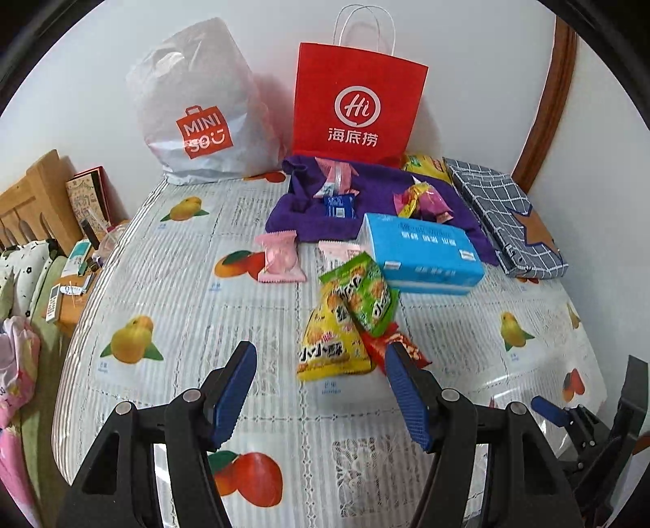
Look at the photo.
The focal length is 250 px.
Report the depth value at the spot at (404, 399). 8.5 centimeters.
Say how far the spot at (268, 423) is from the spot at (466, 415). 17.7 centimeters.
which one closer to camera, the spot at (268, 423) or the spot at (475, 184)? The spot at (268, 423).
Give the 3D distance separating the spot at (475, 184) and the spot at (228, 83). 56.5 centimeters.
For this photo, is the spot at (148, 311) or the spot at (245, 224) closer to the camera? The spot at (148, 311).
